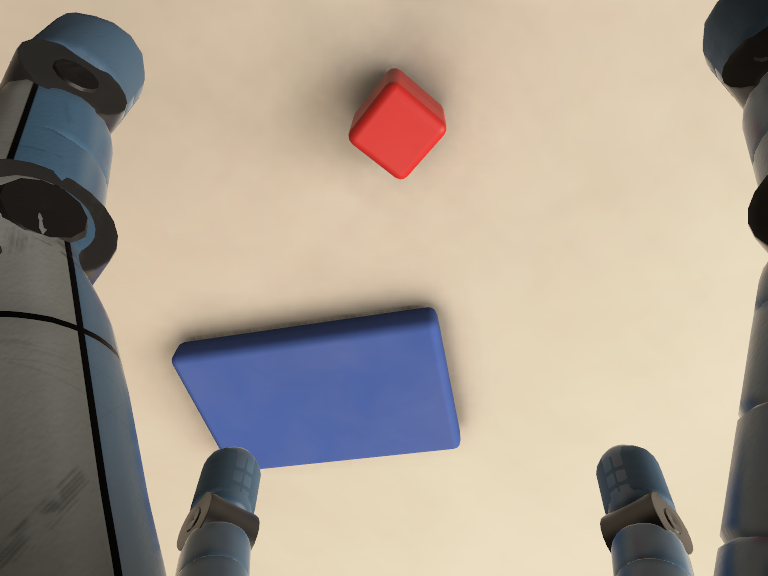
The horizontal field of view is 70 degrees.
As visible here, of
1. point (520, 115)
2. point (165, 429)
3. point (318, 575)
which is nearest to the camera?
point (520, 115)

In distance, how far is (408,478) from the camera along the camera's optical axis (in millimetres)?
379

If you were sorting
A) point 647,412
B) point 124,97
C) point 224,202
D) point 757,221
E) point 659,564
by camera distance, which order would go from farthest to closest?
point 647,412, point 224,202, point 659,564, point 124,97, point 757,221

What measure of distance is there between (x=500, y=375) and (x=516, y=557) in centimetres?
19.2

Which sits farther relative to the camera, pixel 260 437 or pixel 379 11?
pixel 260 437

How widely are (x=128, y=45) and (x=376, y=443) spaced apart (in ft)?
0.896

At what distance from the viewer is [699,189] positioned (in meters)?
0.253

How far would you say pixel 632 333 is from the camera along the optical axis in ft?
0.988

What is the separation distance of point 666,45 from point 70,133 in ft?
0.740

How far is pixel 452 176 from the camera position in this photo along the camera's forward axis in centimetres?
25.5

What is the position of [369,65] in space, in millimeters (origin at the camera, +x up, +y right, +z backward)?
(93, -6, -229)

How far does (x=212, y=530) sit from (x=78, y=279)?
105 mm

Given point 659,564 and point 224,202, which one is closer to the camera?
point 659,564

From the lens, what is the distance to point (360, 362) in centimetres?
29.7

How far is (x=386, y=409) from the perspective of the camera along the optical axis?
0.316 meters

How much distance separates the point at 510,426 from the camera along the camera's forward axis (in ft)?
1.135

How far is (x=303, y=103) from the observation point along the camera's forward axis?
0.784 feet

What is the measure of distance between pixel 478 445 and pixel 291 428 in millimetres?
121

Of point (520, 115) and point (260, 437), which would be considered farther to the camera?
point (260, 437)

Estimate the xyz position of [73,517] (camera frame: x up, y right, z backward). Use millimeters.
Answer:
(-19, -25, -45)

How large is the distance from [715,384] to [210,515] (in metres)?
0.294

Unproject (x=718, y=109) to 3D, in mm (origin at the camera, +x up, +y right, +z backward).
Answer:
(76, 141, -233)

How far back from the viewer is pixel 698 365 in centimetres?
31.2
